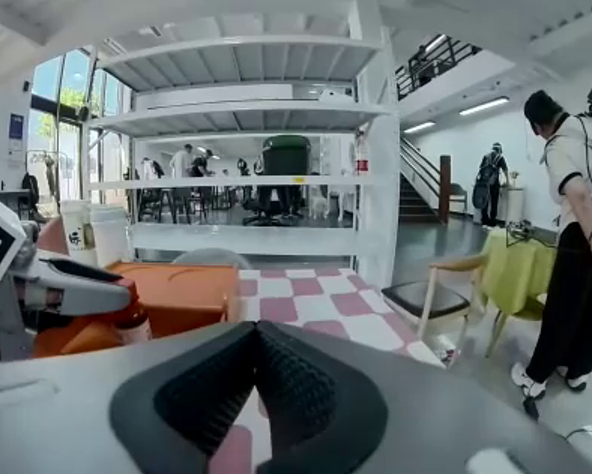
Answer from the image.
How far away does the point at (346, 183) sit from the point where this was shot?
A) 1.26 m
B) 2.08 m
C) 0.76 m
A
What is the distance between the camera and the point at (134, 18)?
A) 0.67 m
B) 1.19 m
B
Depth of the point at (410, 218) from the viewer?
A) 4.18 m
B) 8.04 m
A
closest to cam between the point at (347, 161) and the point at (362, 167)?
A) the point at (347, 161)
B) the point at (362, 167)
B
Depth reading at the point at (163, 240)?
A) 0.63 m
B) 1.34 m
B
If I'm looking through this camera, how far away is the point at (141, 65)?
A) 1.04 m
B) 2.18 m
A
